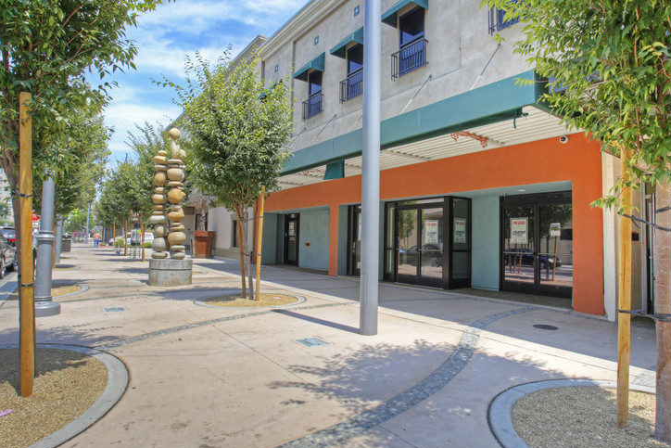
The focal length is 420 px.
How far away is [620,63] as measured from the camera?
2716 millimetres

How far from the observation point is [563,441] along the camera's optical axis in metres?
2.97

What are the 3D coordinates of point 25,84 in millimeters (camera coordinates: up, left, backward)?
(1215, 2688, -3814)

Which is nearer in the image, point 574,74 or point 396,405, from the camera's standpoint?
point 574,74

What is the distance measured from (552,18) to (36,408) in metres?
5.36

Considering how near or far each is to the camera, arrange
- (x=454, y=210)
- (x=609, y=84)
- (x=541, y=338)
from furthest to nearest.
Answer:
(x=454, y=210), (x=541, y=338), (x=609, y=84)

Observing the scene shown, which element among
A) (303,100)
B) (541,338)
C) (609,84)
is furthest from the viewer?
(303,100)

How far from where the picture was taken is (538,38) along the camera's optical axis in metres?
3.30

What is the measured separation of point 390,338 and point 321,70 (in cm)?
1263

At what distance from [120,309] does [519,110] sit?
8251 mm

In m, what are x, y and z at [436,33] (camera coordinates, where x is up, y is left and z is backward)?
(5.15, -2.77, -11.07)

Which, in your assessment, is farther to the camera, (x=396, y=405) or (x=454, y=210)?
(x=454, y=210)

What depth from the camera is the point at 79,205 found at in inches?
635

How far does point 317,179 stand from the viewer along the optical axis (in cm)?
1629

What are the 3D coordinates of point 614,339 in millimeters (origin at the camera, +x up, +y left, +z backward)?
(-1732, -4173, -5967)

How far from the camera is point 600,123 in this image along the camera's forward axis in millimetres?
3142

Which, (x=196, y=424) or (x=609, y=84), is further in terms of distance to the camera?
(x=196, y=424)

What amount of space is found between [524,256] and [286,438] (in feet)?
29.7

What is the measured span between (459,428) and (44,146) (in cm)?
483

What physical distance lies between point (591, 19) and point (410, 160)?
897cm

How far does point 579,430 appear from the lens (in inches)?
123

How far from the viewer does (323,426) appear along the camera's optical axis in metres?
3.38

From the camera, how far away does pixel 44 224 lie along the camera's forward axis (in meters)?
8.22
